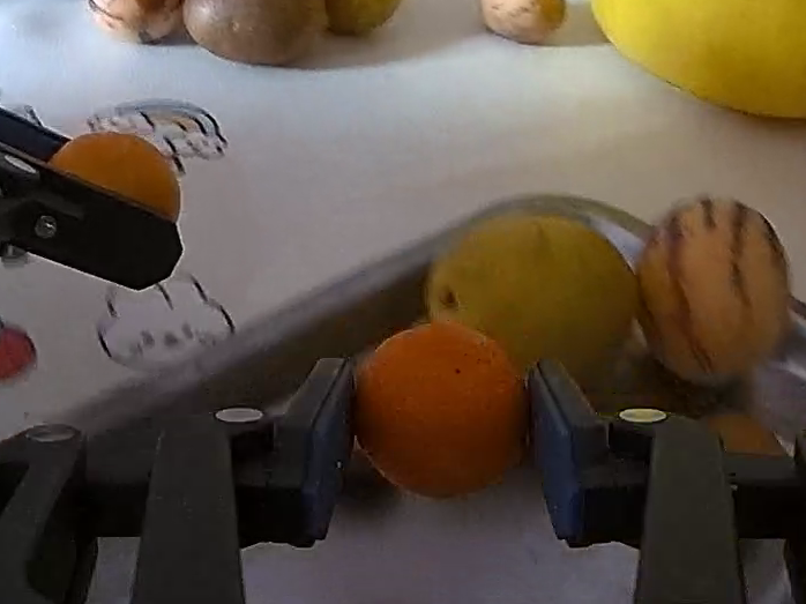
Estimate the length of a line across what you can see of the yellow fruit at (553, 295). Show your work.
Real span ≈ 5.7 cm
Edge pixels: (432, 265), (638, 316)
Apparent span = sqrt((638 - 432)^2 + (316 - 265)^2) = 212 px
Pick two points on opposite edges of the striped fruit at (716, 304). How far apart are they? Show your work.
Real span ≈ 5.7 cm
Edge pixels: (700, 196), (728, 386)
Apparent span = sqrt((728 - 700)^2 + (386 - 196)^2) = 192 px
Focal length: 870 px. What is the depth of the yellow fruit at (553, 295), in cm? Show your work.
Distance from the camera = focal length * real span / apparent span = 870 * 5.7 / 212 = 23.4 cm
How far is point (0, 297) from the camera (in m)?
0.24
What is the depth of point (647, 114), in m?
0.42
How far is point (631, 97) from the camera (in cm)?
43.2
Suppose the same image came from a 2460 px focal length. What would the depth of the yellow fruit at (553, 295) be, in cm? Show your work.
Distance from the camera = focal length * real span / apparent span = 2460 * 5.7 / 212 = 66.1 cm
